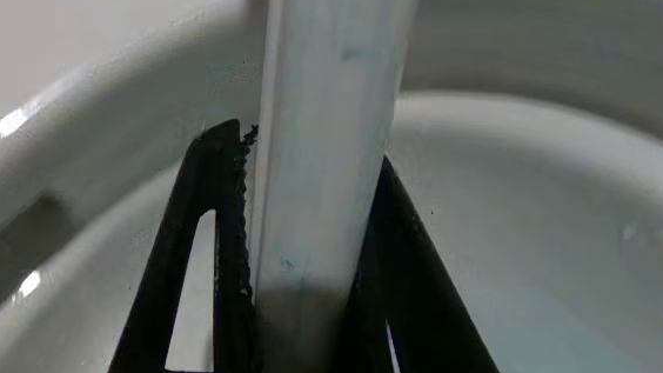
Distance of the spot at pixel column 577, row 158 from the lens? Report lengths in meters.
0.249 m
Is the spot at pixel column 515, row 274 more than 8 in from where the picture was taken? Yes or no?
yes
